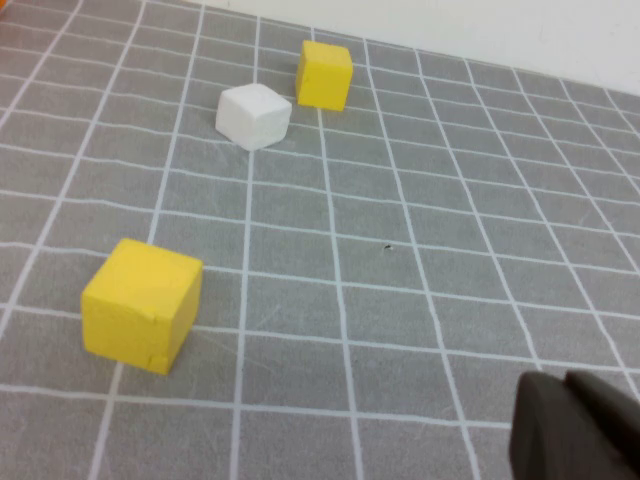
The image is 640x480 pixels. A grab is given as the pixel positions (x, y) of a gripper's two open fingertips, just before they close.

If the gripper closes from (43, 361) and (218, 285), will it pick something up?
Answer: Yes

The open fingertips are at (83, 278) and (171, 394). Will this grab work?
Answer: Yes

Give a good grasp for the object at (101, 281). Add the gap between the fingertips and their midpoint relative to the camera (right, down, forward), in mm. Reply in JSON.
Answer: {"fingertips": [[78, 301], [211, 342]], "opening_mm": 59, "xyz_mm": [-72, 28, 254]}

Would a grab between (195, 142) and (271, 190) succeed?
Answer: No

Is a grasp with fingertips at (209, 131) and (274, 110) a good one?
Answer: Yes

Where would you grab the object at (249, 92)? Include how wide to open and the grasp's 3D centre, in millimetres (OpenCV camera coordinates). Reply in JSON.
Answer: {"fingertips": [[213, 107], [282, 149]], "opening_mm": 62, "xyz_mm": [-45, -85, 399]}

